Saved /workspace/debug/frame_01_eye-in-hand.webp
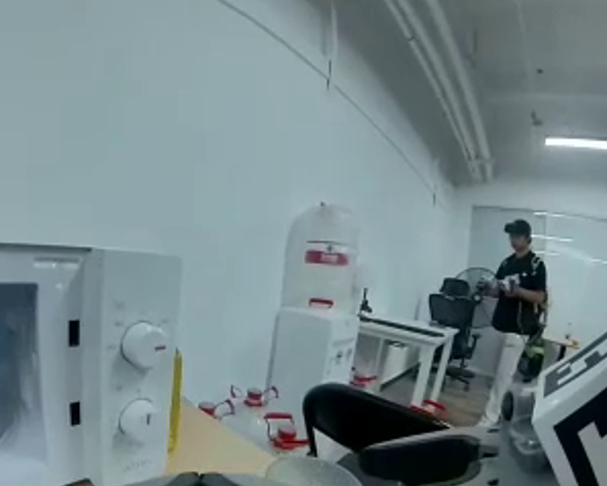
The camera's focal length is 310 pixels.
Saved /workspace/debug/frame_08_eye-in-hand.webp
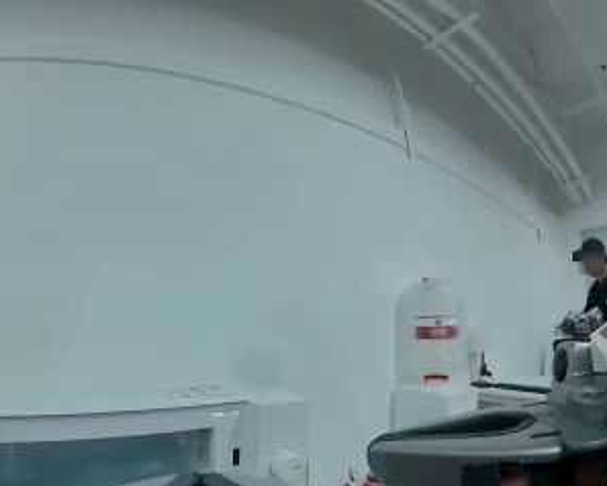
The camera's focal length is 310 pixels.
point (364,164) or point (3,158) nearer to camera point (3,158)
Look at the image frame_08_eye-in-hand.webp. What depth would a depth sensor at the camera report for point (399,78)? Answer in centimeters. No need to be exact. 222 centimeters
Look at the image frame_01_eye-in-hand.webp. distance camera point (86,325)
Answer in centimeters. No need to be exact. 20 centimeters
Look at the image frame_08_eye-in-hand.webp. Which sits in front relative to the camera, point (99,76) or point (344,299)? point (99,76)
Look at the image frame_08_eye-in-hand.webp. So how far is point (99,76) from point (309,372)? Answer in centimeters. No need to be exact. 138 centimeters
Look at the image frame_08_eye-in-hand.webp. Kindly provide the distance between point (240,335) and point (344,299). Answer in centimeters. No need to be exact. 52 centimeters
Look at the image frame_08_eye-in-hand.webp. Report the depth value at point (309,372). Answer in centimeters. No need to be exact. 114 centimeters
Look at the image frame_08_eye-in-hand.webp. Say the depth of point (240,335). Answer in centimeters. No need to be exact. 100 centimeters
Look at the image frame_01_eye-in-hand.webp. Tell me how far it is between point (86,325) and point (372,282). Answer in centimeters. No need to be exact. 229 centimeters
